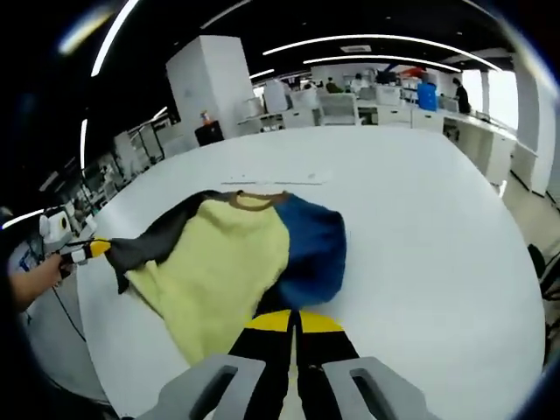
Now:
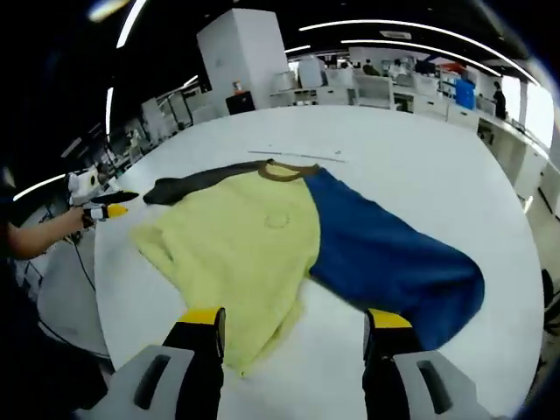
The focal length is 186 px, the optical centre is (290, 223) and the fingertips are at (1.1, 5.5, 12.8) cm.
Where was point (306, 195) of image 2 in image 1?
[278, 222]
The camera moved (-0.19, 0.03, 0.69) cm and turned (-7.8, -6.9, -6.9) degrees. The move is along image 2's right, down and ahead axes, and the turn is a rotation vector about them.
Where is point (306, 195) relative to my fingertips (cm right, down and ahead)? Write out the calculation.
Same point in image 1: (278, 222)
Lens distortion: small
Corrected for the turn = (278, 222) rotated by (7.8, 6.9, 6.9) degrees = (302, 196)
Parallax in x = 302 - 306 = -4 px, too small to triangulate
Estimated depth ≈ 28.8 cm
Right of the camera = (x - centre x) · depth / focal length = (306 - 290) · 28.8 / 186 = 2.5 cm
Down from the camera = (y - centre y) · depth / focal length = (195 - 223) · 28.8 / 186 = -4.3 cm
Offset = (right, down, depth) - fingertips = (2.5, -4.3, 28.8) - (1.1, 5.5, 12.8) = (1.4, -9.8, 16.0) cm
Between the fingers? no
